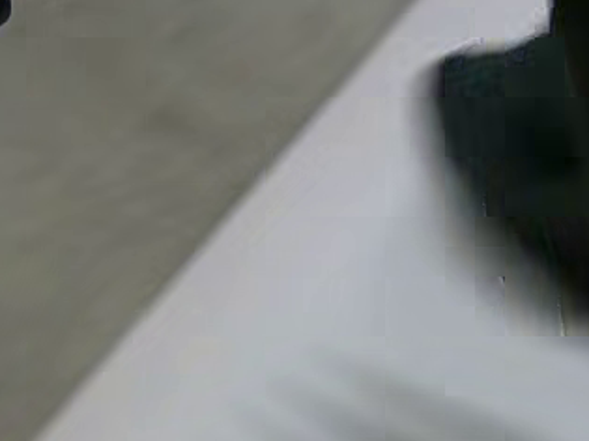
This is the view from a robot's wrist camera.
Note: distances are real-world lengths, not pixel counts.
A straight line from the point at [451, 294] to the point at [227, 331] would be 19.1 cm long.
Relative to the camera, the point at [227, 331] sits at a depth of 59.0 cm.
Given the point at [287, 311] and the point at [451, 294], the farther one from the lens is the point at [287, 311].
Of the point at [294, 301] and the point at [573, 423], the one nearer the lens is the point at [573, 423].
The point at [141, 432] has a depth from the camera of 56.3 cm.
